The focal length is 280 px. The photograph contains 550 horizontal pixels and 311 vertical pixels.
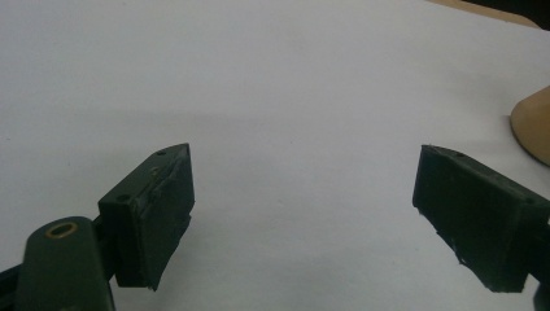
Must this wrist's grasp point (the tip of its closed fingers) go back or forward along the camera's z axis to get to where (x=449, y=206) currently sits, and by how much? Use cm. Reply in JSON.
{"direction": "back", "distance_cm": 3.0}

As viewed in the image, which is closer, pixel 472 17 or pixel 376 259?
pixel 376 259

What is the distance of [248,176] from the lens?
136mm

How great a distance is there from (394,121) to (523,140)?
0.118 meters

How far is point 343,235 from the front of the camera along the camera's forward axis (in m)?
0.133

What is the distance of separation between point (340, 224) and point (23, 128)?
0.145 meters

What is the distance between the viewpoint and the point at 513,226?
6.4cm

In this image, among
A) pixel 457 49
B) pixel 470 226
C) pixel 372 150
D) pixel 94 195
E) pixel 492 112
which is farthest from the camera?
pixel 457 49

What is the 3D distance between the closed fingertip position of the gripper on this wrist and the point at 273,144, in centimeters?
4.4

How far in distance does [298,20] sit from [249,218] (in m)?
0.195

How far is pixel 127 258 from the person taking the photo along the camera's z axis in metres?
0.064

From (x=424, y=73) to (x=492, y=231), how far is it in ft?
0.749

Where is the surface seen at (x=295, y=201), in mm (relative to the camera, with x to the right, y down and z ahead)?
(10, 22, 136)

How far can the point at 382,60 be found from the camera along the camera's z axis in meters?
0.248

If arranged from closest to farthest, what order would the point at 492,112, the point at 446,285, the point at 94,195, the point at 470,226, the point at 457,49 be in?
the point at 470,226
the point at 94,195
the point at 446,285
the point at 492,112
the point at 457,49

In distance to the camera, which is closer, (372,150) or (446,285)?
(446,285)

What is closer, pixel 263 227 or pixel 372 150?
pixel 263 227

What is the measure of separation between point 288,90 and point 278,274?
11.6cm

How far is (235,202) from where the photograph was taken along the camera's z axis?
12.6 centimetres

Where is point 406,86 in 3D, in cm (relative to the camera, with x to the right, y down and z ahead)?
(10.9, -5.8, 23.3)

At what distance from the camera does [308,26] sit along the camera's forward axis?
9.64 inches

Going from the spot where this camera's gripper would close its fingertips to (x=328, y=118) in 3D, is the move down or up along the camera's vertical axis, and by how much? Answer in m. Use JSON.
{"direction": "up", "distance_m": 0.026}

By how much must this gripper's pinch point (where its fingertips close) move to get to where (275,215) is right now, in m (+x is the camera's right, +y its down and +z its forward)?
(-0.010, 0.025, 0.017)

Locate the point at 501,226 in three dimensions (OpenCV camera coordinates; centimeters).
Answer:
(5.4, 1.7, 6.7)

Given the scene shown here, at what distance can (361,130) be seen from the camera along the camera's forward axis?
0.182 metres

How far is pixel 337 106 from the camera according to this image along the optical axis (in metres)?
0.190

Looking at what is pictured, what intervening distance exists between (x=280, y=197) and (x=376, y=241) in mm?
51
